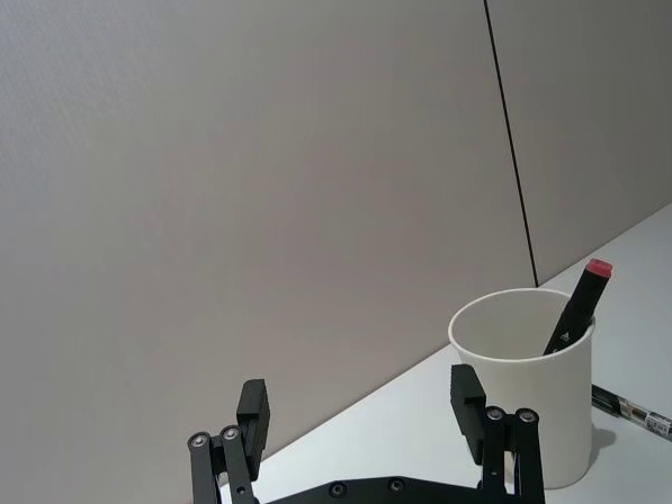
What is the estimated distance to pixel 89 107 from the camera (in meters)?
0.305

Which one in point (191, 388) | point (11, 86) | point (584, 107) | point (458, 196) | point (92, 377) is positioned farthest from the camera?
point (584, 107)

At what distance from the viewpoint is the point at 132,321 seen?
0.333 metres

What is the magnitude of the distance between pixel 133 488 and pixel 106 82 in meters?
0.304

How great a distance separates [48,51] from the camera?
29.1cm

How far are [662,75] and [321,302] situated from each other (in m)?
0.575

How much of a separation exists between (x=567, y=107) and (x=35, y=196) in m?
0.546

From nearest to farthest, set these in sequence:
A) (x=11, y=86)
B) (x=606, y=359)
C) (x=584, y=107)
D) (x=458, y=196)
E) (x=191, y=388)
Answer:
(x=11, y=86) → (x=191, y=388) → (x=606, y=359) → (x=458, y=196) → (x=584, y=107)

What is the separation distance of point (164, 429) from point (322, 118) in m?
0.286

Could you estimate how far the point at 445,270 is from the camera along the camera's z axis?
1.532ft

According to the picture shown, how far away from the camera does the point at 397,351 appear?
447 mm

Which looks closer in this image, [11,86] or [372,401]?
[11,86]

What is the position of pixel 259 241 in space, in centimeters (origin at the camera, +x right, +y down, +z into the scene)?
(-6.4, -0.9, 37.1)

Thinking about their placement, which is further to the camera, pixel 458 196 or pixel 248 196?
pixel 458 196

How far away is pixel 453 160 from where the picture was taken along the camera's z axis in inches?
17.92

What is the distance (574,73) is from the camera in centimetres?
51.7

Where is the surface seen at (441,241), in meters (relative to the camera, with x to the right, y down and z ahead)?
(0.110, -0.011, 0.460)

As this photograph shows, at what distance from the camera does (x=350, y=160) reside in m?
0.401

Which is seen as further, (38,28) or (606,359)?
(606,359)

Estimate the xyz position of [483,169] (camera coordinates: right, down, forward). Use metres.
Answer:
(0.160, -0.090, 0.475)

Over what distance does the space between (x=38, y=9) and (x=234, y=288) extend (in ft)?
0.764

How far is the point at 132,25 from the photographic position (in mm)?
310

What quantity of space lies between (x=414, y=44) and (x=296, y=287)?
0.841 feet
